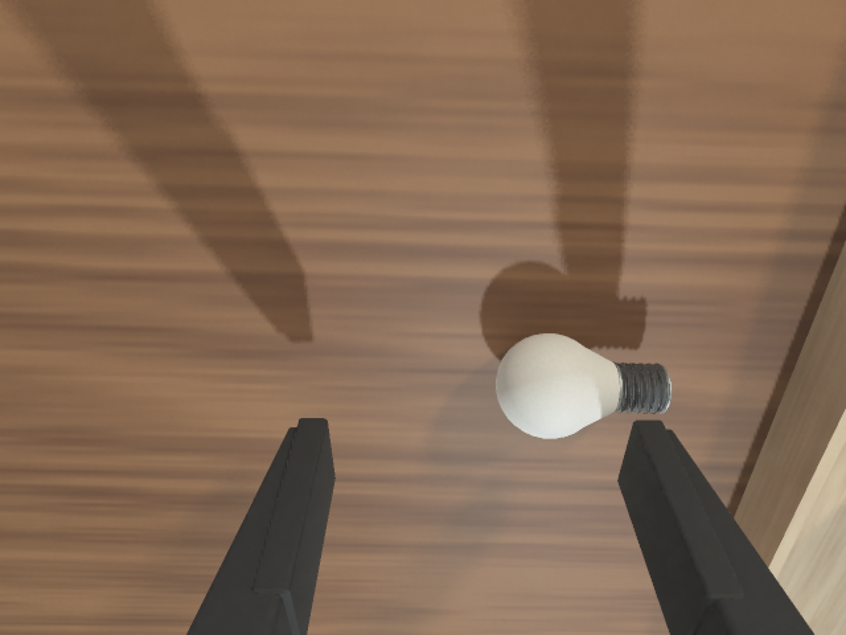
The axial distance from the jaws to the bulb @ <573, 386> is 0.005m.
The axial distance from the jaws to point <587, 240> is 0.028m.
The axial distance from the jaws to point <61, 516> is 0.022m.
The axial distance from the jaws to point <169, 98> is 0.027m.
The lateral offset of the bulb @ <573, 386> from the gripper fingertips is 0.020m right.
